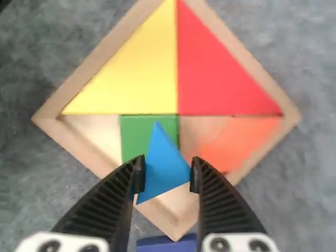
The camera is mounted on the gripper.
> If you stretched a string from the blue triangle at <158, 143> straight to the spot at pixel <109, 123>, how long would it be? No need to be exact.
about 5 centimeters
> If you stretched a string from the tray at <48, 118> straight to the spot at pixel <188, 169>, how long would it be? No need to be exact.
about 9 centimeters
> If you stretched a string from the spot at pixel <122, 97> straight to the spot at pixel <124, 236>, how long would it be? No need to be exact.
about 8 centimeters
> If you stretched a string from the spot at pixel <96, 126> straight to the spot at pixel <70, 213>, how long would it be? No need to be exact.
about 8 centimeters
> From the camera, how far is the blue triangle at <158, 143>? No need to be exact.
about 12 centimeters
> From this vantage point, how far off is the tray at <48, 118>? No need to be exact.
about 14 centimeters
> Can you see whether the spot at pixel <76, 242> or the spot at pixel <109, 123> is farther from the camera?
the spot at pixel <109, 123>
